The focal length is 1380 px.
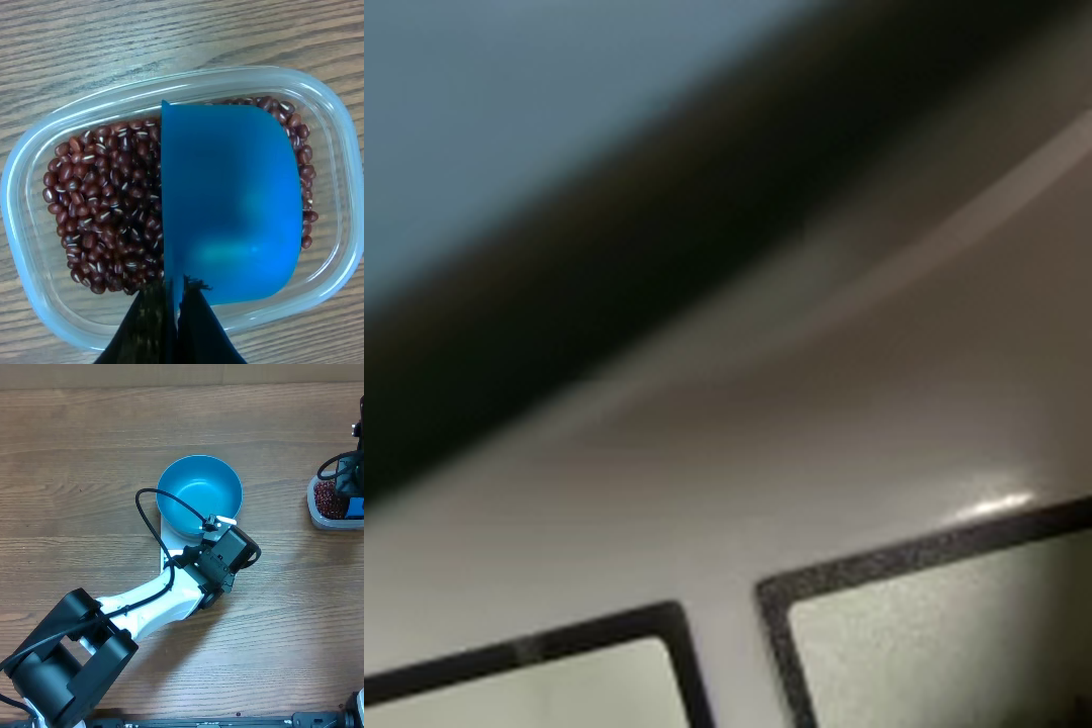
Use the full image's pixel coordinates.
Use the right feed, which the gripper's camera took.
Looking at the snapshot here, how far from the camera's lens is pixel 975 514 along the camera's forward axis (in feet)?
0.32

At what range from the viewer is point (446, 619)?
109mm

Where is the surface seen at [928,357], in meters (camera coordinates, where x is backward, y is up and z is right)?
(-0.097, 0.000, 0.014)

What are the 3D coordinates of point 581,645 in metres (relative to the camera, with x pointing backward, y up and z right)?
(-0.106, -0.020, -0.010)

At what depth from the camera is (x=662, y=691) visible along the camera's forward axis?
0.10m

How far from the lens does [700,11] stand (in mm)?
115

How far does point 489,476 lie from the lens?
0.11m

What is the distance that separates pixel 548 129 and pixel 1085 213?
4.6cm

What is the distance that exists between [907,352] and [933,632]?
20 mm

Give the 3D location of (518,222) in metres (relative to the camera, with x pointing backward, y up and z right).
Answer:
(-0.117, 0.011, -0.016)

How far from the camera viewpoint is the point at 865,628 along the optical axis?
100 mm

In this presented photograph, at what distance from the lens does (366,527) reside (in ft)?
0.36

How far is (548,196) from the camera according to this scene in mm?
117

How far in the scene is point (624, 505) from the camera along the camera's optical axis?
4.12 inches
